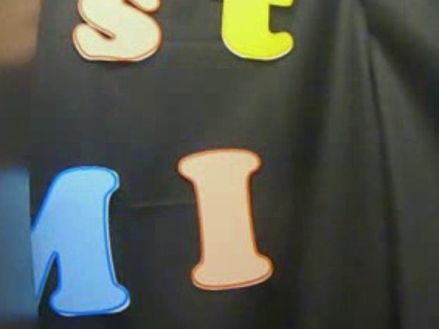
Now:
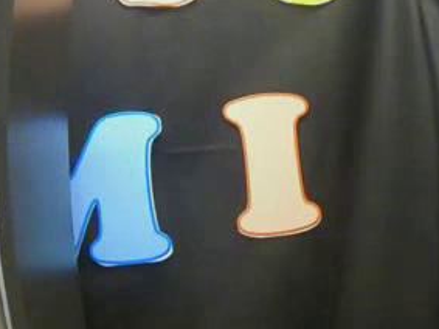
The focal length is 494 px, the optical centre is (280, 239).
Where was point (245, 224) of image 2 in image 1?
[199, 277]
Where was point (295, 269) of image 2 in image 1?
[248, 318]
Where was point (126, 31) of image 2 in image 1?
[86, 86]
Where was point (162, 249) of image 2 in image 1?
[120, 300]
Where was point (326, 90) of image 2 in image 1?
[278, 145]
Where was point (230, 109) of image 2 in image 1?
[185, 165]
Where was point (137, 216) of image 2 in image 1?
[95, 268]
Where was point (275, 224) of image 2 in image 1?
[228, 276]
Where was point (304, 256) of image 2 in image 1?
[257, 306]
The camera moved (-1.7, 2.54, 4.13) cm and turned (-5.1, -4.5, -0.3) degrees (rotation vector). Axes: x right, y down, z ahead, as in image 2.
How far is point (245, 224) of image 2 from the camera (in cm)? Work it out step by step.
Same point in image 1: (199, 277)
Lens distortion: too large to triangulate
Depth by eye: about 91.9 cm
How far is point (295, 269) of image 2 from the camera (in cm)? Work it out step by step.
Same point in image 1: (248, 318)
Lens distortion: too large to triangulate
Depth by eye: about 93.6 cm
